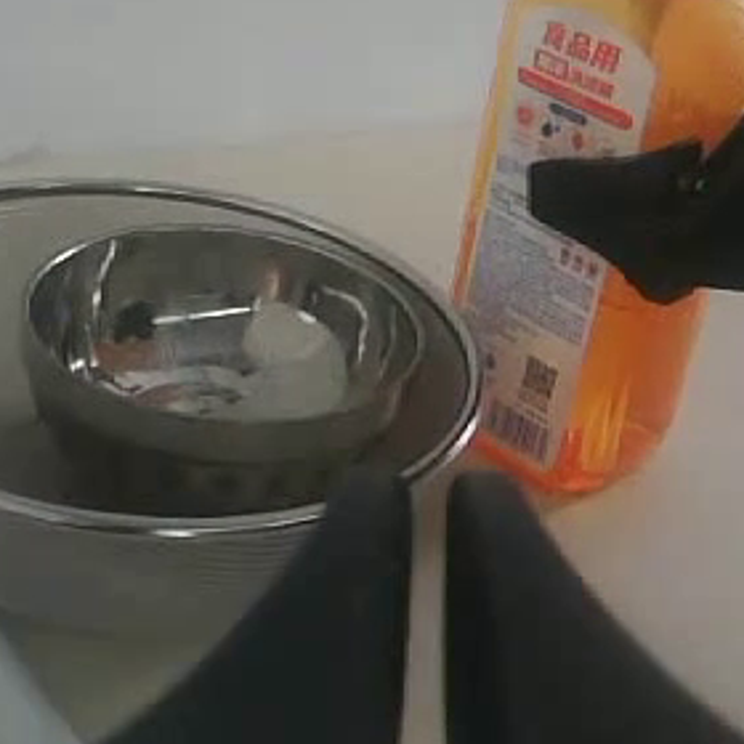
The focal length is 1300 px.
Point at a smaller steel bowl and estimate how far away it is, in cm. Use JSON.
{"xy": [216, 368], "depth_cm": 47.7}
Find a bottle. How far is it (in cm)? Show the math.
Location: (633, 49)
Endpoints: (499, 71), (728, 129)
Size in the image = sqrt((728 - 499)^2 + (129 - 71)^2) = 236 px
Physical size ≈ 7.4 cm
Depth = focal length * physical size / size in the image = 1300 * 7.4 / 236 = 40.8 cm
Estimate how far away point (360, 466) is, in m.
0.428
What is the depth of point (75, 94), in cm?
71.1
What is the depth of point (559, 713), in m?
0.075
